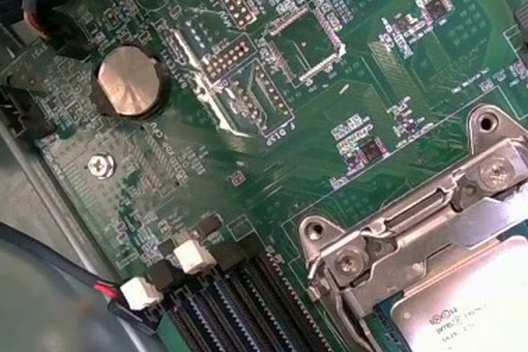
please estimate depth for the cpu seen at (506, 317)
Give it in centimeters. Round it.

15cm, roughly.

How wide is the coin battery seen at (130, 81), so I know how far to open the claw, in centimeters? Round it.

Something like 2cm.

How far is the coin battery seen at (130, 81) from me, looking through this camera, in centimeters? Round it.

The depth is 16cm.

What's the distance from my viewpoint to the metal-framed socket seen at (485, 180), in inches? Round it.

The camera is 6in from the metal-framed socket seen at (485, 180).

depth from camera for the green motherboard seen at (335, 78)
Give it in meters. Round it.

About 0.15m from the camera.

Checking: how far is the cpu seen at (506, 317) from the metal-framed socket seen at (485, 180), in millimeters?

Looks like 37mm.

